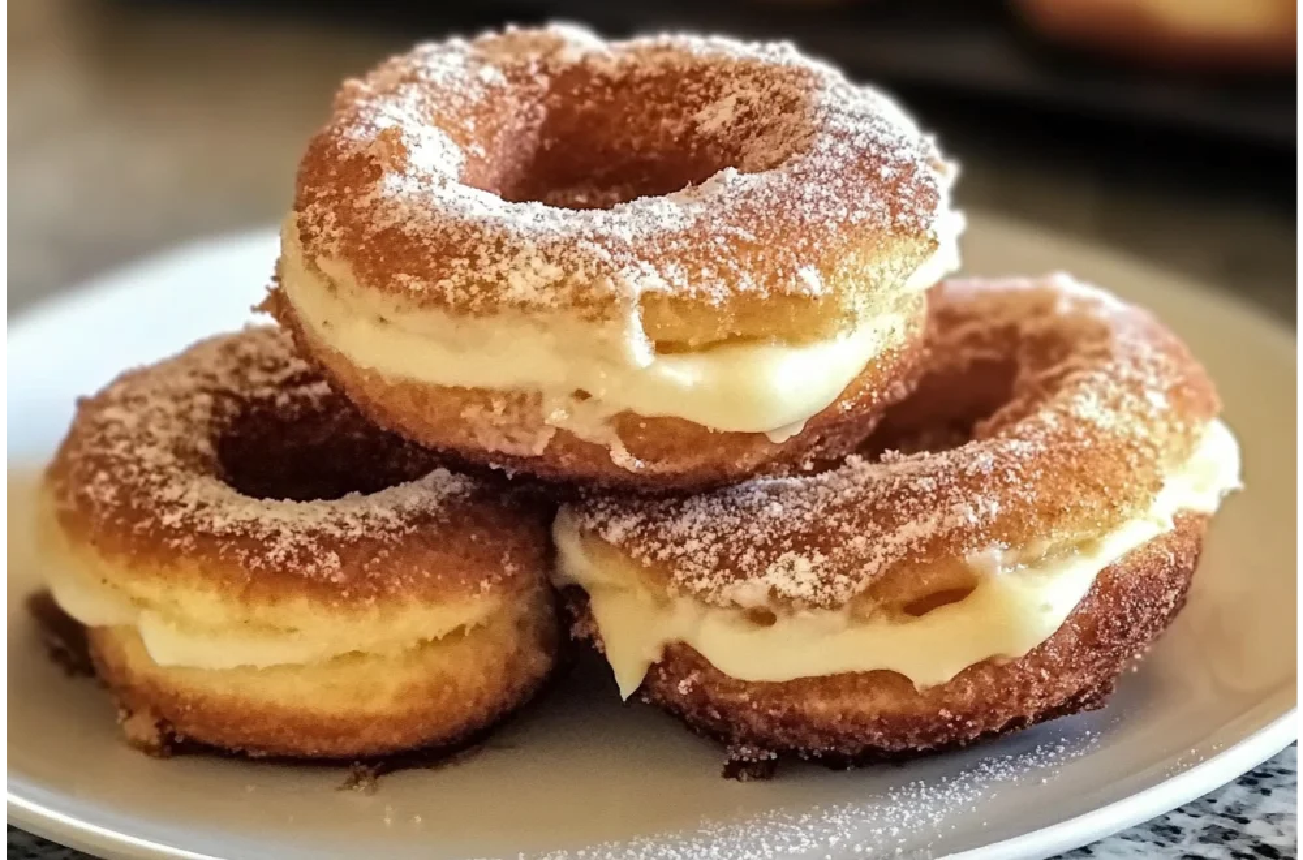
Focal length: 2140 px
<question>The donut @ (614, 256), length end to end? Roughly is fine. Reply in plain English.</question>
<answer>The object referred to as the donut @ (614, 256) is roughly 9 centimeters long.</answer>
<question>How far from the camera would you say the donut @ (614, 256) is? Roughly is fine. Reply in plain English.</question>
<answer>In camera coordinates, the donut @ (614, 256) has a depth of 27 centimeters.</answer>
